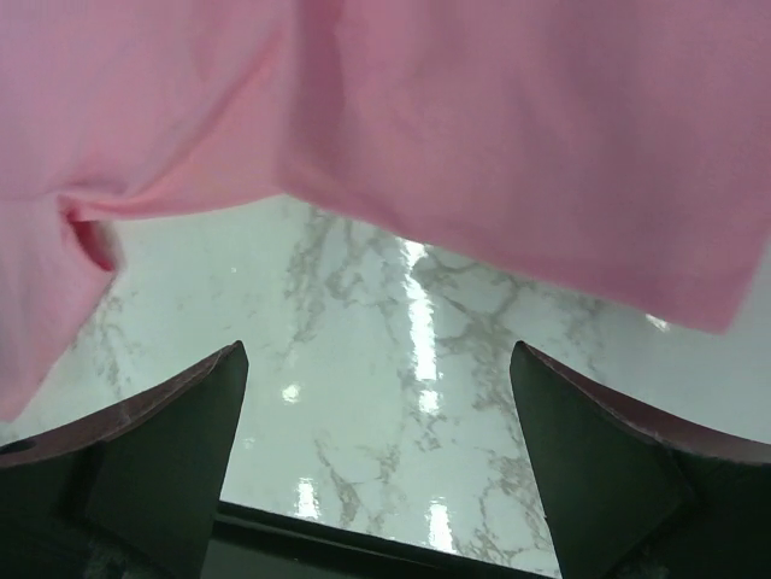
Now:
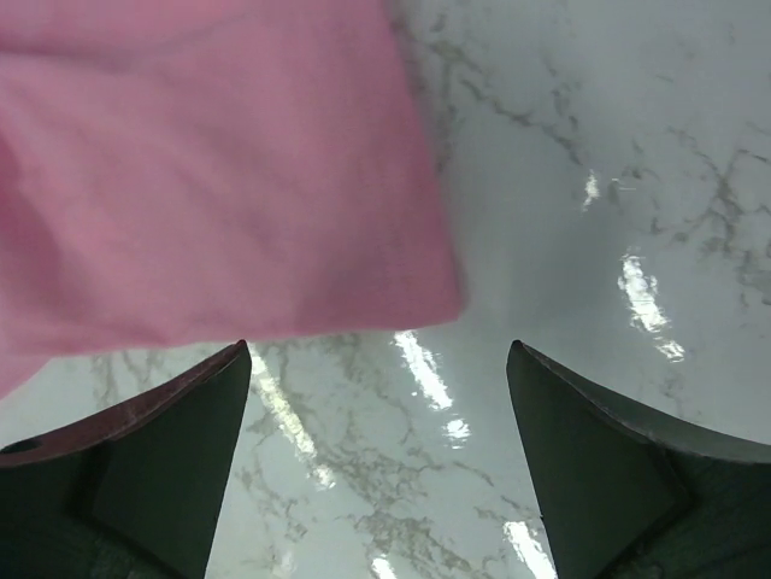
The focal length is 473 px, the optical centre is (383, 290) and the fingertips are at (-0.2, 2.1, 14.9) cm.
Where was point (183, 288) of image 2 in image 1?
[453, 193]
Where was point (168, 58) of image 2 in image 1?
out of view
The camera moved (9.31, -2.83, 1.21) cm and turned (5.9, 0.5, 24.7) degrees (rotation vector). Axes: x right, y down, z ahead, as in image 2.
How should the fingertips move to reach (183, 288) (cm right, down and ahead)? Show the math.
Match in image 1: (453, 193)
Lens distortion: small
Corrected for the turn = (453, 193) rotated by (-5.9, -0.5, -24.7) degrees = (412, 223)
Parallax in x = 412 - 183 = 229 px
Pixels from centre = 412 - 383 = 29 px
Depth = (focal length × move right - pixels from centre × move ahead) / parallax = (473 × 9.31 - 29 × 1.21) / 229 = (4403.63 - 35.09) / 229 = 4368.54 / 229 = 19.1 cm
Right of the camera = (x - centre x) × depth / focal length = (183 - 383) × 19.1 / 473 = -8.1 cm
Down from the camera = (y - centre y) × depth / focal length = (288 - 290) × 19.1 / 473 = -0.1 cm
From the fingertips = (right, down, depth) - fingertips = (-8.1, -0.1, 19.1) - (-0.2, 2.1, 14.9) = (-7.9, -2.2, 4.2) cm
Would closing now pinch that exact spot? no
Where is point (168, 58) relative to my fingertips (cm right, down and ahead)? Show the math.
Match in image 1: out of view, so can't triangulate
Depth by eye ≈ 16.6 cm
Right of the camera ≈ -7.7 cm
Down from the camera ≈ -8.3 cm
From the fingertips = (right, down, depth) - fingertips = (-7.7, -8.3, 16.6) - (-0.2, 2.1, 14.9) = (-7.5, -10.4, 1.7) cm
Would closing now pinch that exact spot? no
